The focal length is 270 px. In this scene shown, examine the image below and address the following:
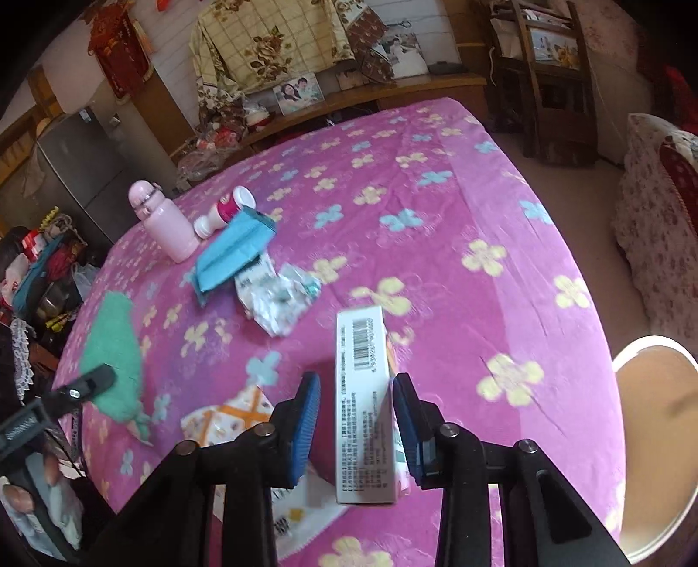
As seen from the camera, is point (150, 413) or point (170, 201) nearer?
point (150, 413)

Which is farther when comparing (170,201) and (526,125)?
(526,125)

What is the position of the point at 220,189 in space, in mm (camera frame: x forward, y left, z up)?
(571, 337, 298)

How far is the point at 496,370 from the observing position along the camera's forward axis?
0.151m

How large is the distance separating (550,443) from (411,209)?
0.248 metres

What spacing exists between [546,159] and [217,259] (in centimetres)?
135.4

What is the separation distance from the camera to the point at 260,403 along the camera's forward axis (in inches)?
6.93

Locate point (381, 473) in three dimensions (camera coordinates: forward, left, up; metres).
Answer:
(0.097, -0.012, -0.070)

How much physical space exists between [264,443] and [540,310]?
0.190m

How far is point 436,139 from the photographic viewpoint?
0.355 metres

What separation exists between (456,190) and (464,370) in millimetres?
204

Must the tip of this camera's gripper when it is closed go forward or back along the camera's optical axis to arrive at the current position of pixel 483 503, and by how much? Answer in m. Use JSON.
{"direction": "back", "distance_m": 0.083}

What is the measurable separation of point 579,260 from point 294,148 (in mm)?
875

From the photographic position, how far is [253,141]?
1.157m

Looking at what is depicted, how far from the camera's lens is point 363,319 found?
14.4 centimetres

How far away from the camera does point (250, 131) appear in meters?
1.170

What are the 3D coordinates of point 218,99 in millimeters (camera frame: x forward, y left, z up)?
(1011, 749, 1160)

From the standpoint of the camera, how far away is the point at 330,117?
116.7 cm

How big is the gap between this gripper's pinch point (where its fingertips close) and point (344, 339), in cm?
2.3

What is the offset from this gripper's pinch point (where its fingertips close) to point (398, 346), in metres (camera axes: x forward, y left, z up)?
(0.056, -0.031, 0.009)

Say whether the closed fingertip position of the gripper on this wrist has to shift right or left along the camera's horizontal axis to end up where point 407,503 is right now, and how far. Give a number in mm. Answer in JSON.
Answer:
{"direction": "right", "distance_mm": 30}

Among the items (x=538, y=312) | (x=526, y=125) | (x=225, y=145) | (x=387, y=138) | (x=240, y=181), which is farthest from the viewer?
(x=225, y=145)

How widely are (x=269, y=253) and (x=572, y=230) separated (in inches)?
37.12

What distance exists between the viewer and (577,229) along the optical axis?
655 mm

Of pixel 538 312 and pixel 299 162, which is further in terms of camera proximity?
pixel 299 162

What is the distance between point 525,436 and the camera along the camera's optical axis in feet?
0.398

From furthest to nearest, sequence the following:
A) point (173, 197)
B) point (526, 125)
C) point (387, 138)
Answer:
point (173, 197), point (526, 125), point (387, 138)
